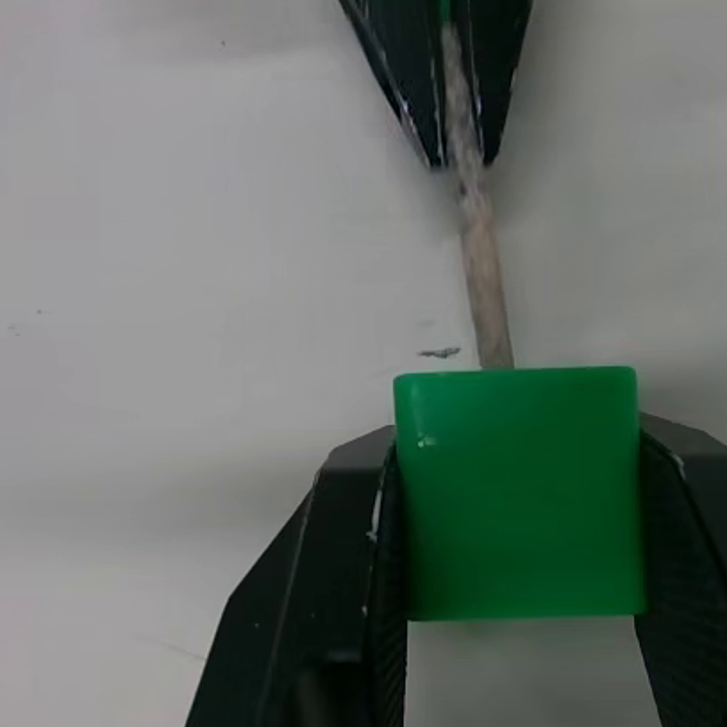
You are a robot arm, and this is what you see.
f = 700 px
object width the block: 2.6 centimeters
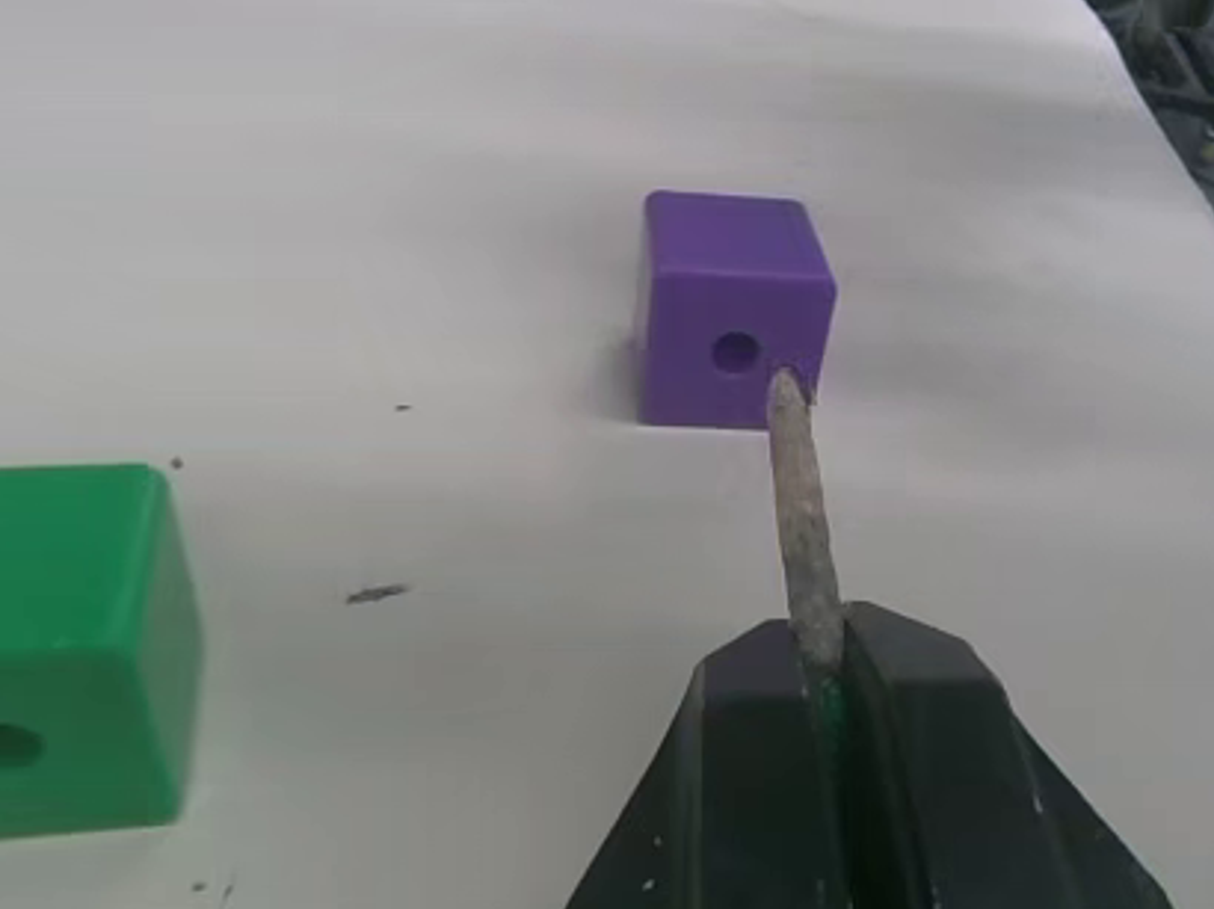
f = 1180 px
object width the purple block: 2.9 centimeters
